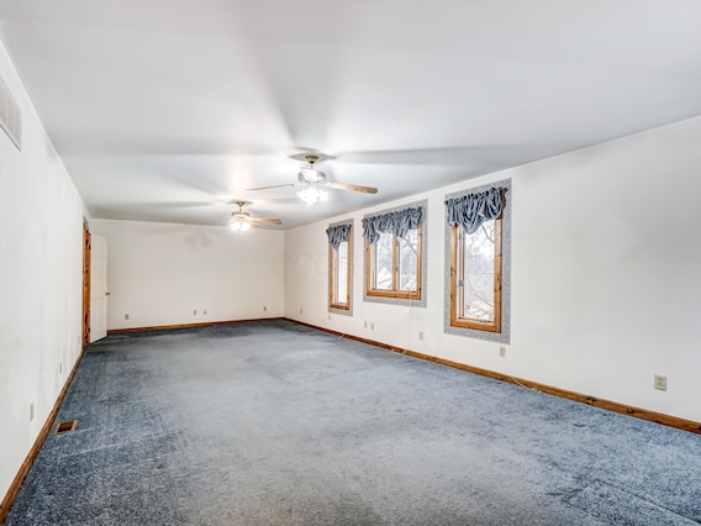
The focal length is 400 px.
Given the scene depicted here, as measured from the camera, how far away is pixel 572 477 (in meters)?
2.44

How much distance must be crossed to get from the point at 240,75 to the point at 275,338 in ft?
18.7

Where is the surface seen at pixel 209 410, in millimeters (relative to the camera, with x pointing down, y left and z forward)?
(1341, 1286, 3603)

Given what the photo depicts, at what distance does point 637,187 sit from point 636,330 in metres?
1.27

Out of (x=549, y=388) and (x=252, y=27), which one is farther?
(x=549, y=388)

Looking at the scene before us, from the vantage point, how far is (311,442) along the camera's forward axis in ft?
9.59

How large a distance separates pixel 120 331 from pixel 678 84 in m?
9.36

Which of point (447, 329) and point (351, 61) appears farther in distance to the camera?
point (447, 329)

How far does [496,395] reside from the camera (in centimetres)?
407

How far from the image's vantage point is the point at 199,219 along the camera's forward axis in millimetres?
8341

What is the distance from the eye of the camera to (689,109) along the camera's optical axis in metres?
3.00

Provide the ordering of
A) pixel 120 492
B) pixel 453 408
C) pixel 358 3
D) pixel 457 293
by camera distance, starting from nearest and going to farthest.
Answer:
pixel 358 3
pixel 120 492
pixel 453 408
pixel 457 293

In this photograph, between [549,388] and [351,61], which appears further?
[549,388]

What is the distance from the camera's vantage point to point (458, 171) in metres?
4.68

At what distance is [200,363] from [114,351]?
6.16 ft

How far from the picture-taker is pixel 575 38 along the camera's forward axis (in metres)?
2.06

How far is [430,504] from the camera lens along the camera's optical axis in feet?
7.06

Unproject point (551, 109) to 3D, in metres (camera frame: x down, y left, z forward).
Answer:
(-1.13, -1.47, 2.93)

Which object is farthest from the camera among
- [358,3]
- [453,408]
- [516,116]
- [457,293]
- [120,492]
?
[457,293]

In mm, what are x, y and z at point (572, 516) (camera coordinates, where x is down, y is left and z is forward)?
(1307, -1141, 2049)

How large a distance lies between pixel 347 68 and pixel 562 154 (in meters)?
2.80

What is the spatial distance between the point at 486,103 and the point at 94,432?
385 centimetres

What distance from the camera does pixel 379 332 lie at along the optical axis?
6.84 m
